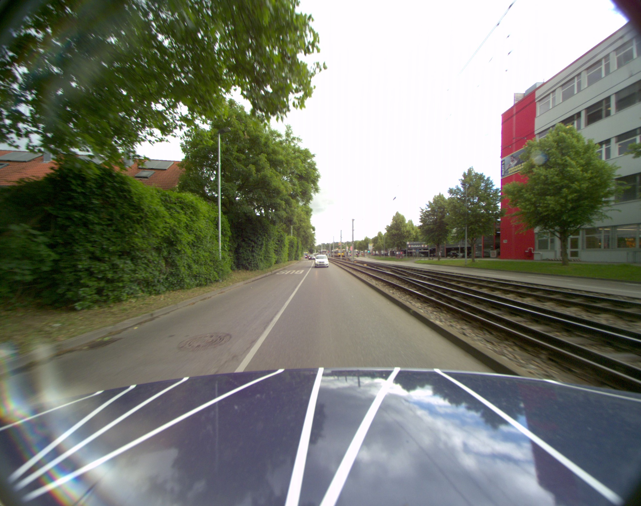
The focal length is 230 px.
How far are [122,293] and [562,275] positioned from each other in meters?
27.2

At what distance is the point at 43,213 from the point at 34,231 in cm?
50

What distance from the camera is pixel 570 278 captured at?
16.6m

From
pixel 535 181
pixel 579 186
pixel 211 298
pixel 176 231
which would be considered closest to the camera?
pixel 176 231

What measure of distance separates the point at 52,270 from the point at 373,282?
445 inches

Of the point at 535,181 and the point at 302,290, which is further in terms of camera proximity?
the point at 535,181

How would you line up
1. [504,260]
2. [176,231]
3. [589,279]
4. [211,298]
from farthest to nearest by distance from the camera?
[504,260]
[589,279]
[211,298]
[176,231]

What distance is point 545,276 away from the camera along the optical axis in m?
17.2

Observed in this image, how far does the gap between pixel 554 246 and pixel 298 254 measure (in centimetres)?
4287

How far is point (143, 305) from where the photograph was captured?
6.85 metres

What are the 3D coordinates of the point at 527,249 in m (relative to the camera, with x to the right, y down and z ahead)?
(27.95, -0.76, 30.57)

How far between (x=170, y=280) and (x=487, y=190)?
3642 cm

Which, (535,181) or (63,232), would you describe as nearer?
(63,232)

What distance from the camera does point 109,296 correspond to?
20.5 feet

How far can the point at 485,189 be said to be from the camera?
30.2 meters

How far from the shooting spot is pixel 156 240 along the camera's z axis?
24.9ft

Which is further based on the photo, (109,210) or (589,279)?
(589,279)

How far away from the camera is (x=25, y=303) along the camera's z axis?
5.73 m

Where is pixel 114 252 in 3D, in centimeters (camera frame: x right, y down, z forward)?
(-572, -9, 622)

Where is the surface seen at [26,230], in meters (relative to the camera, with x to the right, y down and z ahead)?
(-7.17, -0.61, 5.47)

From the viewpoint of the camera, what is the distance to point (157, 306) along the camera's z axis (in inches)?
268

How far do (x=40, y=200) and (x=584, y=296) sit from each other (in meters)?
16.3

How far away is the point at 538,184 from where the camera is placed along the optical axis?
19.9 meters
